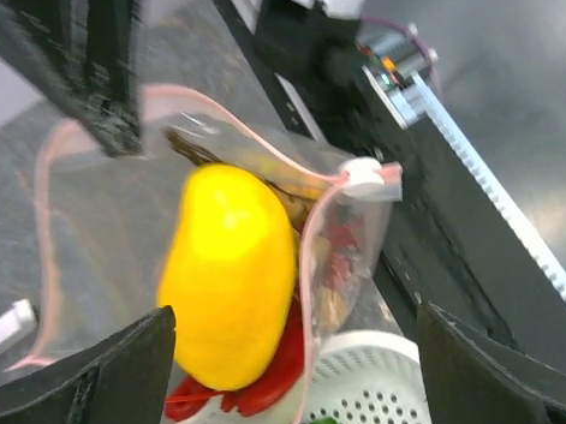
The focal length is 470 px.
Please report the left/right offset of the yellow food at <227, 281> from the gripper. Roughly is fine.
For the yellow food at <227, 281>: 3cm to the left.

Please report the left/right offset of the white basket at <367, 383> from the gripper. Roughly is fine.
For the white basket at <367, 383>: 6cm to the right.

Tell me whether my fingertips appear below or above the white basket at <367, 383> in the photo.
The fingertips appear above the white basket at <367, 383> in the photo.

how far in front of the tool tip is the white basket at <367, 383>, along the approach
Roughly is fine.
10cm more.

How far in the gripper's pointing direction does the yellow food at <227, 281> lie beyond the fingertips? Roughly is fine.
The yellow food at <227, 281> is 5cm ahead.

